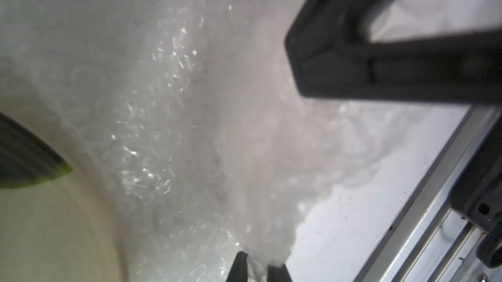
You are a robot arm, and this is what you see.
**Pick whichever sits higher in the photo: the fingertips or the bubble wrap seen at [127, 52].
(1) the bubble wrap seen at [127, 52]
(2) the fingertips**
1

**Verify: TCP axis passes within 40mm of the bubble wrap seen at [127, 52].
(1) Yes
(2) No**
2

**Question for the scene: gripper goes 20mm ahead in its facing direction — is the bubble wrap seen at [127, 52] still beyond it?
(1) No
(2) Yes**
2

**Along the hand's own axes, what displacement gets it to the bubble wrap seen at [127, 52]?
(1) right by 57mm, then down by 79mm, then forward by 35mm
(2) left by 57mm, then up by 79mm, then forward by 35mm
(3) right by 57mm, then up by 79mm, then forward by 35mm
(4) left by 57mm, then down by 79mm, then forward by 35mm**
2

